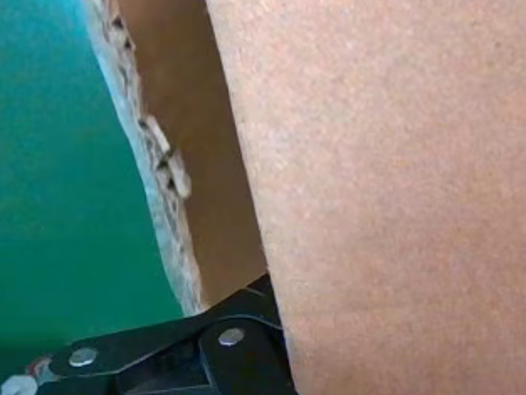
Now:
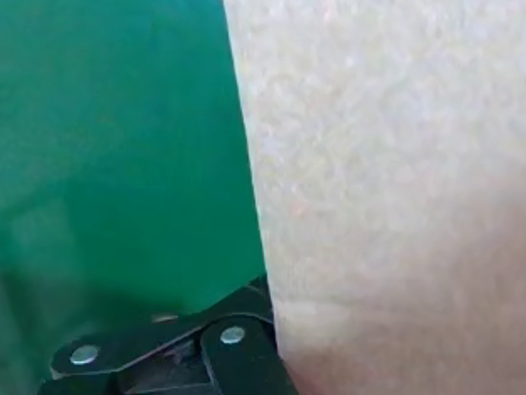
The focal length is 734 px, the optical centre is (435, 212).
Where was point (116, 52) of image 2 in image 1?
out of view
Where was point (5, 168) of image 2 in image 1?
out of view
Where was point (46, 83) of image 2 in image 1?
out of view
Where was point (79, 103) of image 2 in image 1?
out of view
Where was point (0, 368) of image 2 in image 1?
out of view
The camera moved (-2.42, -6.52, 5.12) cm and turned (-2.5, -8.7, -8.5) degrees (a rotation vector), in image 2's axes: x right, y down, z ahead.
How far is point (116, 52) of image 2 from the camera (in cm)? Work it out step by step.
In image 1: out of view, so can't triangulate
Depth ≈ 86.5 cm
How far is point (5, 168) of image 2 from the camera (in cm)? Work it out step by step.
In image 1: out of view, so can't triangulate
Depth ≈ 105.4 cm
